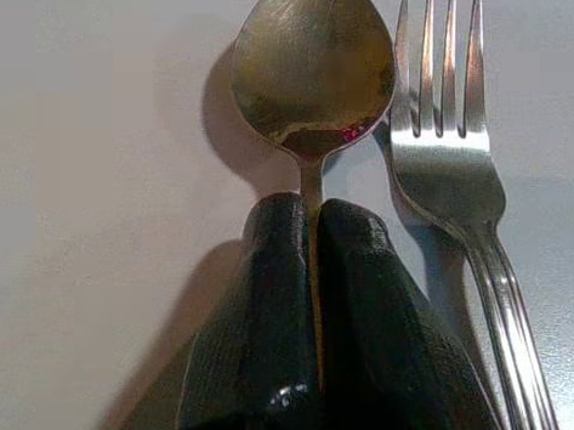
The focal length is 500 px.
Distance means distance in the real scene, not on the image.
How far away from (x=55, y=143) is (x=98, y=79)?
2.3 centimetres

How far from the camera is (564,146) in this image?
13.0cm

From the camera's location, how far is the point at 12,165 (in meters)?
0.121

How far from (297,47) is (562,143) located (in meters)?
0.074

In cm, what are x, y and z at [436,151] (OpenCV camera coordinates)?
(3.7, -1.6, 12.3)

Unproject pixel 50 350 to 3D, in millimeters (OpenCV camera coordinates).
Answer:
(-49, 28, 103)

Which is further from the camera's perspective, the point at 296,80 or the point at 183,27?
the point at 183,27

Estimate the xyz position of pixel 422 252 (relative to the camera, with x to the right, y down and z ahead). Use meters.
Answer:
(0.032, 0.009, 0.117)

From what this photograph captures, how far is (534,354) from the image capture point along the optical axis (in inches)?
4.14

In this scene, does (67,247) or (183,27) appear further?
(183,27)

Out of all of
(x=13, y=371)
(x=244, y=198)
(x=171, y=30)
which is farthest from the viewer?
(x=171, y=30)

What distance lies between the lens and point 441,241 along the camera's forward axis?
0.118 metres

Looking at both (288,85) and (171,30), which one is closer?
(288,85)

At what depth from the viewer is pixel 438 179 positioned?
0.390 feet

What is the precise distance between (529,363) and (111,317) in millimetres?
88

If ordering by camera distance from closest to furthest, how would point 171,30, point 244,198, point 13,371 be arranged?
point 13,371, point 244,198, point 171,30

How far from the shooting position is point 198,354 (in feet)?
0.217

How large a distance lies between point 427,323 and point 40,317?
0.082 meters

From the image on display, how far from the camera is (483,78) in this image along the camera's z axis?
5.11 inches

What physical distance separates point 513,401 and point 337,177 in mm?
62

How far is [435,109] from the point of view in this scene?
0.428 ft

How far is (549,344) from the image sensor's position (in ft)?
0.346

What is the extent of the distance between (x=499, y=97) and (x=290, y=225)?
0.084 m
